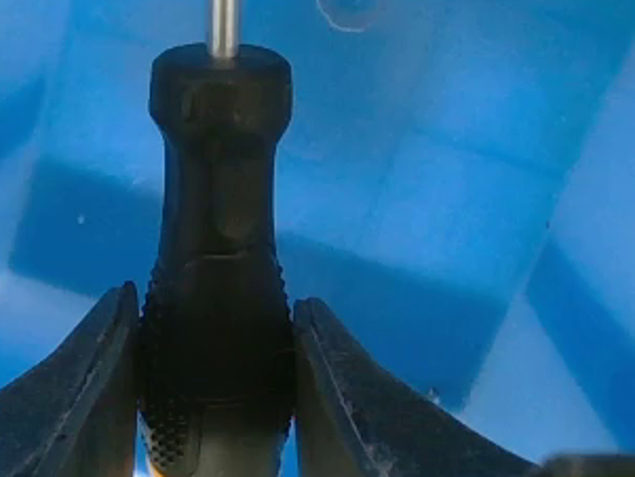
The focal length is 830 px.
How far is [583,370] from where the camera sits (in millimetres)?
175

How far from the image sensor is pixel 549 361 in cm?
19.0

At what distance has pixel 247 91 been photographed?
0.114m

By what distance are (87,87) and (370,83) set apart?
0.067 metres

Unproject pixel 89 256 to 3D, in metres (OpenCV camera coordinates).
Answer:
(-0.059, 0.005, 0.209)

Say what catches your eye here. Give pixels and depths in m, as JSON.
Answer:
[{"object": "bright blue plastic bin", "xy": [606, 22], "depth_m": 0.191}, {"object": "stubby black-and-orange screwdriver", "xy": [220, 231], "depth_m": 0.122}]

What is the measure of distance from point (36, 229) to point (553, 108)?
0.129 m

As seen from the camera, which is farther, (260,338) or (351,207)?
(351,207)

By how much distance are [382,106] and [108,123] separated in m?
0.066

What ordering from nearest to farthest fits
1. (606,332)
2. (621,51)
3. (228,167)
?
(228,167)
(606,332)
(621,51)

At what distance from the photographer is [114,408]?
0.092 metres

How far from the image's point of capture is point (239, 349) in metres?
0.129

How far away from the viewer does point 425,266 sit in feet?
0.692

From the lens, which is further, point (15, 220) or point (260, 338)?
point (15, 220)

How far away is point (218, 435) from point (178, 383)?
11 millimetres

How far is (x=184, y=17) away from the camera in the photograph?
0.189 meters

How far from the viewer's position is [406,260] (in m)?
0.210

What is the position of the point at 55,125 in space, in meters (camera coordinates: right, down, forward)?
(-0.064, -0.028, 0.197)
